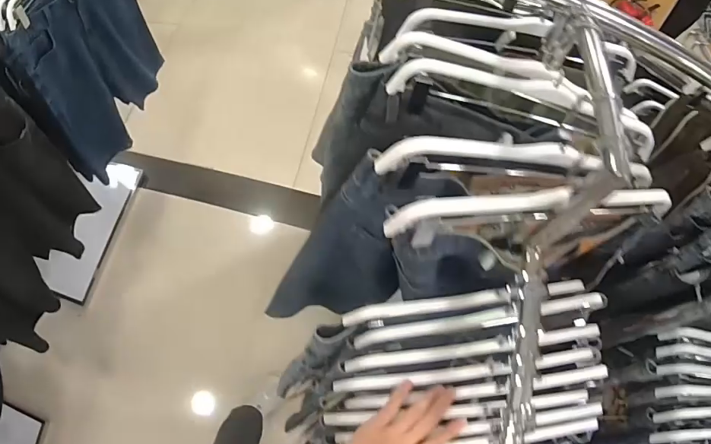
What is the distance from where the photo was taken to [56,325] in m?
1.434

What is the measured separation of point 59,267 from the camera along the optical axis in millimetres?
1426

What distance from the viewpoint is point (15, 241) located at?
0.812 meters

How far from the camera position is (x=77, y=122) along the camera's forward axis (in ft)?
3.301

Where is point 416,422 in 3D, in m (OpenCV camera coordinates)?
(0.074, 0.212, 0.475)

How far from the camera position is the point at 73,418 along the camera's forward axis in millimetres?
1399

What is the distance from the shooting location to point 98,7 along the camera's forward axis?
961 millimetres

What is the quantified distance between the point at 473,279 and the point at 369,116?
0.832 feet

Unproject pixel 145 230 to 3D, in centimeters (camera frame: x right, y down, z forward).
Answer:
(-83.0, 2.9, 173.9)

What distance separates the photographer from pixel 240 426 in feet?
4.013

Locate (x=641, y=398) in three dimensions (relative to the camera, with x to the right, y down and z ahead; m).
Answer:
(0.490, 0.261, 0.629)

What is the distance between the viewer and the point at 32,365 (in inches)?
52.15

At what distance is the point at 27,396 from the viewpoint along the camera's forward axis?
4.227 feet
